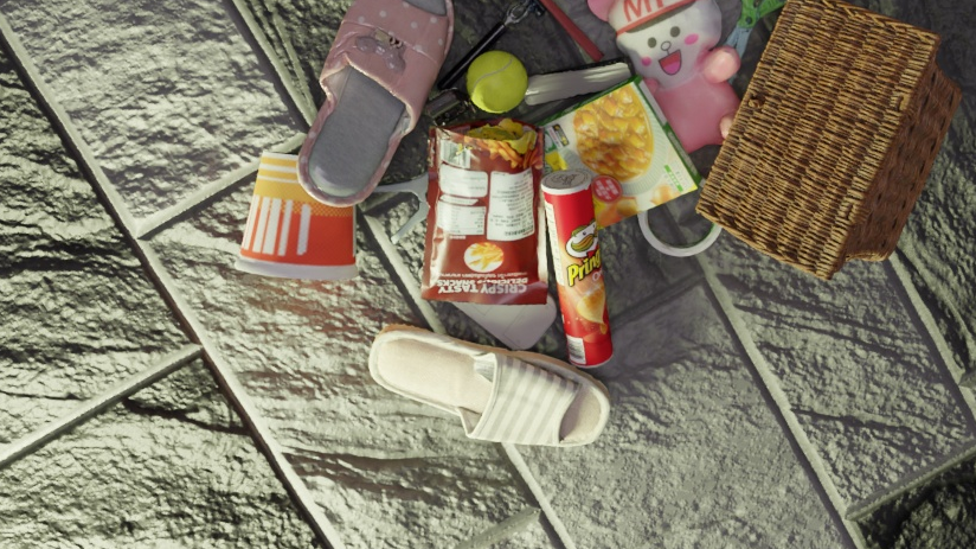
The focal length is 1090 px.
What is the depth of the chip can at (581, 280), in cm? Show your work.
Edge pixels: (564, 170), (592, 367)
Real size across the line of sight ≈ 21.2 cm
Size in pixels = √((592 − 564)² + (367 − 170)²) = 199 px
Distance from the camera = focal length × real size / size in pixels = 1090 × 21.2 / 199 = 116.1 cm
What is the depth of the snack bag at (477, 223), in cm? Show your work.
Edge pixels: (486, 121), (486, 304)
Real size across the line of sight ≈ 19.2 cm
Size in pixels = 304 − 121 = 183 px
Distance from the camera = focal length × real size / size in pixels = 1090 × 19.2 / 183 = 114.4 cm
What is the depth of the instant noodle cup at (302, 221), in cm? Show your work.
Edge pixels: (294, 154), (294, 278)
Real size across the line of sight ≈ 13.0 cm
Size in pixels = 278 − 154 = 124 px
Distance from the camera = focal length × real size / size in pixels = 1090 × 13.0 / 124 = 114.3 cm
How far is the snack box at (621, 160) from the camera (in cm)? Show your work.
Edge pixels: (580, 101), (644, 212)
Real size across the line of sight ≈ 13.4 cm
Size in pixels = √((644 − 580)² + (212 − 101)²) = 128 px
Distance from the camera = focal length × real size / size in pixels = 1090 × 13.4 / 128 = 114.1 cm
